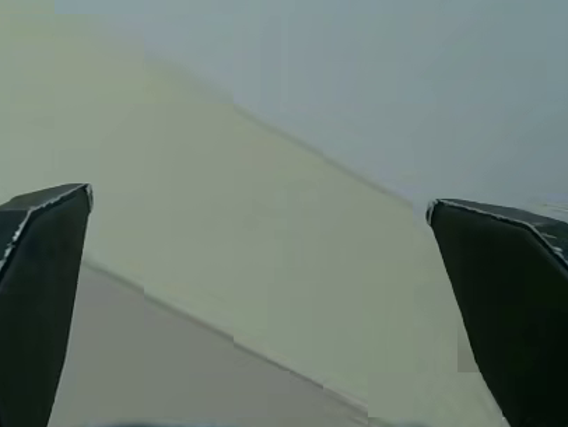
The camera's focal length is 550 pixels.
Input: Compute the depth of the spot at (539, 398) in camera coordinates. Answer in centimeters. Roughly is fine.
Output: 8 centimeters
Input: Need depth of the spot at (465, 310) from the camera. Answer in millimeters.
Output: 98 millimeters
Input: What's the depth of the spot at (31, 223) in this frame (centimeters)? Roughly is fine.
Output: 7 centimeters
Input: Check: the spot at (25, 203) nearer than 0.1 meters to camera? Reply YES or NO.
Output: YES
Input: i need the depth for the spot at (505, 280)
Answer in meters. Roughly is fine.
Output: 0.08 meters
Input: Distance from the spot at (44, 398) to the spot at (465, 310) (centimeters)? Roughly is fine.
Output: 7 centimeters
